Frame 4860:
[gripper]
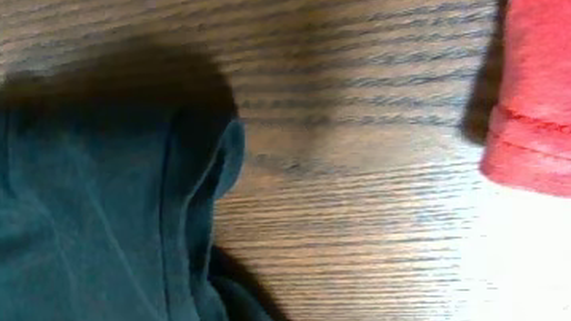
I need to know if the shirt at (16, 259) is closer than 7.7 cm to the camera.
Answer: No.
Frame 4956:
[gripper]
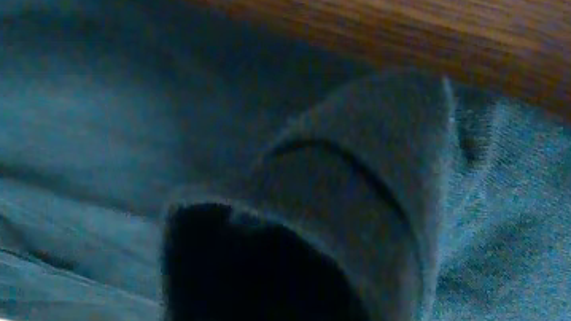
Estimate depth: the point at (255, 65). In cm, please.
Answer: 13.5
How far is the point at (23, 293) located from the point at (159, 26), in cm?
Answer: 11.9
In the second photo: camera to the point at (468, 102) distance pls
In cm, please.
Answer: 13.2
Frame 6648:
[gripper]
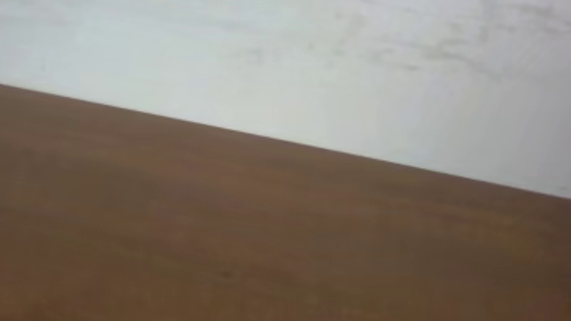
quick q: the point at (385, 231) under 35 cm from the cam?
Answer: No.
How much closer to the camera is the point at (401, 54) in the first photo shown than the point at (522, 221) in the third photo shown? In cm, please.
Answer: 44.4
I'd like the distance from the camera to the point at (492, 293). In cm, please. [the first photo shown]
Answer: 14.2
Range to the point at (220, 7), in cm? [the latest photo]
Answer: 57.3
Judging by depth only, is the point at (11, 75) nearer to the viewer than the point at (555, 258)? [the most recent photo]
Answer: No.
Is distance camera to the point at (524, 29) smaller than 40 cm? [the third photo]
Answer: No.
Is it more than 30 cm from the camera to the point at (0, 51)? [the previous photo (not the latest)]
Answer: No.
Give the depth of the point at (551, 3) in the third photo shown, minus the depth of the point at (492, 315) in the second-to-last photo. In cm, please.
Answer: 38.3
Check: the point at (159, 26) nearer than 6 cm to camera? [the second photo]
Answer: No.
